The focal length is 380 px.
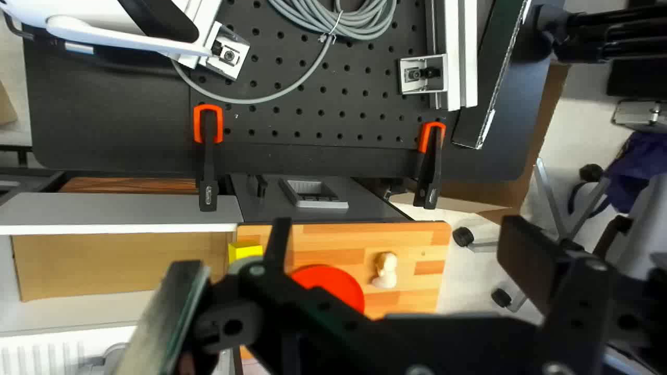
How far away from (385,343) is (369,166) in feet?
1.580

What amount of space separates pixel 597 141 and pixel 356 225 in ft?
4.362

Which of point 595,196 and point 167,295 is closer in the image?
point 167,295

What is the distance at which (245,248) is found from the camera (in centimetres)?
56.9

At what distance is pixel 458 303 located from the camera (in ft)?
4.384

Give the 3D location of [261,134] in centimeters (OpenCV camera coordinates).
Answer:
(-9.0, -6.8, 48.5)

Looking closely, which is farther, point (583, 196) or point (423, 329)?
point (583, 196)

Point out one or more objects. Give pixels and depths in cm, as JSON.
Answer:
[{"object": "pegboard", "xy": [323, 125], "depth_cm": 50.8}]

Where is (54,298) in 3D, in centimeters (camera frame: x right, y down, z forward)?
(-45.0, 17.9, 61.9)

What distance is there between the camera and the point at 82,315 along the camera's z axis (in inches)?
23.05

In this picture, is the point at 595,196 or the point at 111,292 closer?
the point at 111,292

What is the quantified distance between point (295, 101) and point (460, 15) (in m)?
0.250

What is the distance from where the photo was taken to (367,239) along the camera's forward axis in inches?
25.18

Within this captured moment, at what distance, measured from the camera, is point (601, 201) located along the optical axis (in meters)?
1.474

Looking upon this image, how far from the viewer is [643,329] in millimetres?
111

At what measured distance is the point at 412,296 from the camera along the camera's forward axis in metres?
0.698

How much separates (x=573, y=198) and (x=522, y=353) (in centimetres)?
169.8

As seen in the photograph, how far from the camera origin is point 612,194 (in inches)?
53.35
